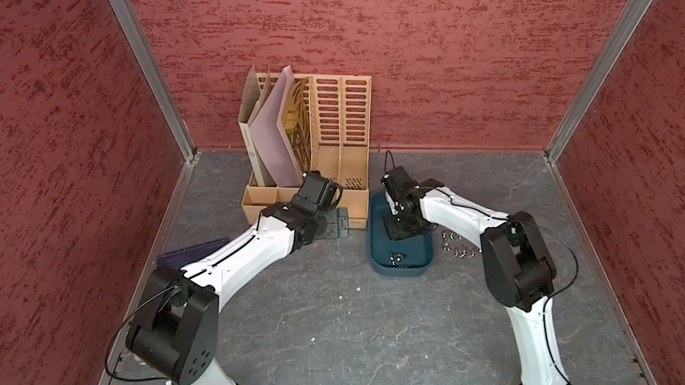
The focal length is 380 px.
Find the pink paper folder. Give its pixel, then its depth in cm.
(279, 159), 102.4 cm
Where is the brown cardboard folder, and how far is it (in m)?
(253, 92), 0.985 m
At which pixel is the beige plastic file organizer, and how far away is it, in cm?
(326, 120), 117.8 cm
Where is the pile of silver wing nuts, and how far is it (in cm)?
(393, 258), 97.9 cm
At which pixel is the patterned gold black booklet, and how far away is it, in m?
(298, 120), 1.033 m
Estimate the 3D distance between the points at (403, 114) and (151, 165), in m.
0.739
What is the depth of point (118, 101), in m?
0.901
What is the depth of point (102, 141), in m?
0.848
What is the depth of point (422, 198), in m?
0.739
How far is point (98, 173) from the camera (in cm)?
83.1
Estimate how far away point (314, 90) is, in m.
1.072
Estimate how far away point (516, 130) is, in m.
1.208
